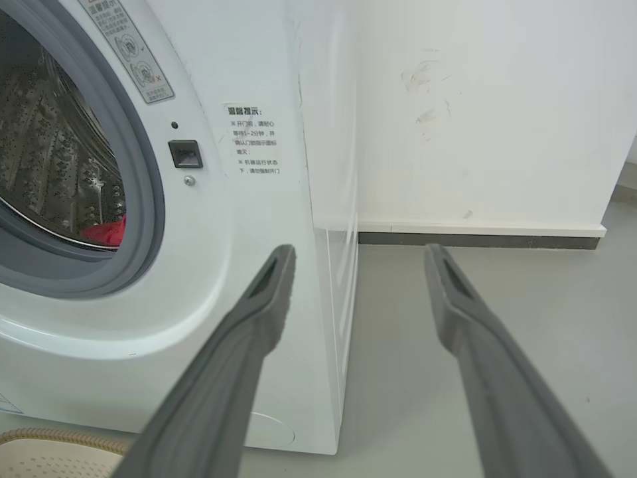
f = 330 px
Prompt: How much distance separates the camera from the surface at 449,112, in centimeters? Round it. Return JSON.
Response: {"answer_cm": 75}

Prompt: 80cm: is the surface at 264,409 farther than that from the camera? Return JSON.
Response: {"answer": false}

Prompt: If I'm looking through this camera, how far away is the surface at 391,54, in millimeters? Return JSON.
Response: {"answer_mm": 707}

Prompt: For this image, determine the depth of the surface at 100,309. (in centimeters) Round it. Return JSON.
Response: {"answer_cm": 41}

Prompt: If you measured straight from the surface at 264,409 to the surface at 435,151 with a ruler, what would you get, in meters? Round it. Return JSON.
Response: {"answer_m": 0.68}

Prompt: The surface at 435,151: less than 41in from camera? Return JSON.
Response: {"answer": true}

